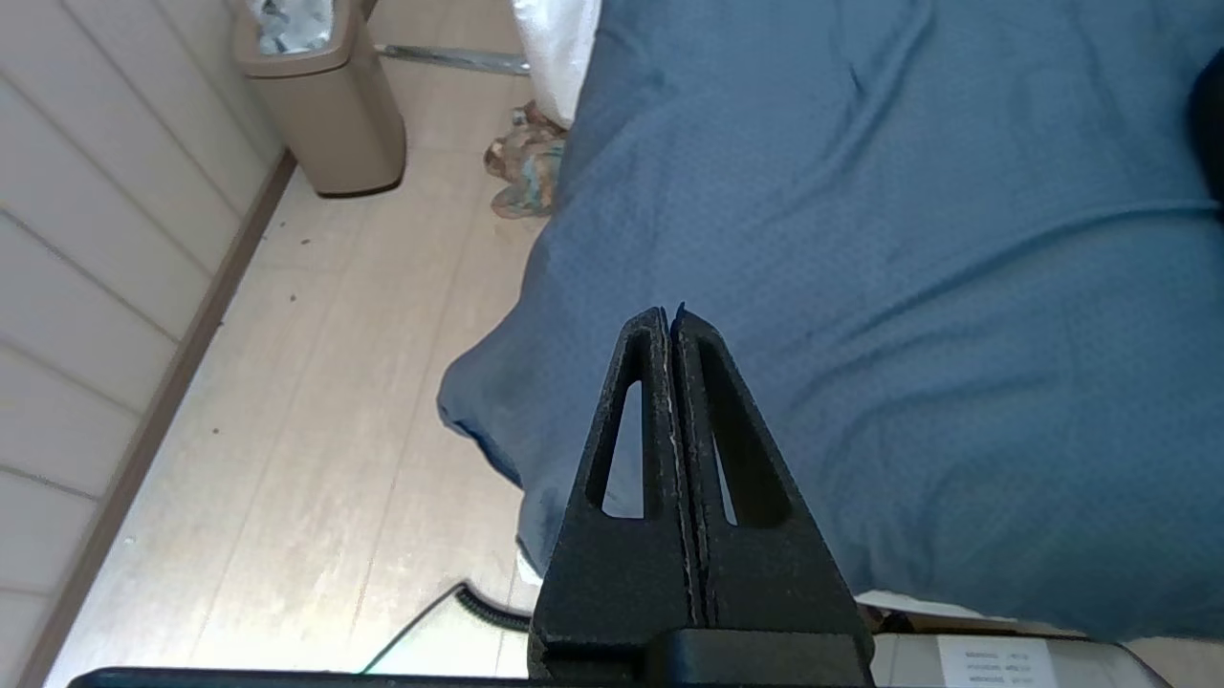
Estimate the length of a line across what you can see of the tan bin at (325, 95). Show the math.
Physical size ≈ 22.2 cm
Endpoints: (271, 116), (384, 74)
Size in the image = √((384 − 271)² + (116 − 74)²) = 121 px
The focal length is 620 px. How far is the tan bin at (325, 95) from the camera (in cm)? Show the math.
Depth = focal length × physical size ÷ size in the image = 620 × 22.2 ÷ 121 = 113.8 cm
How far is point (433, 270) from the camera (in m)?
1.270
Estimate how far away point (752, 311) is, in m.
0.368
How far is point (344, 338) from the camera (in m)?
1.213
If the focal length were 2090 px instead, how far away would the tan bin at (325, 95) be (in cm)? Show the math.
Depth = focal length × physical size ÷ size in the image = 2090 × 22.2 ÷ 121 = 383.5 cm
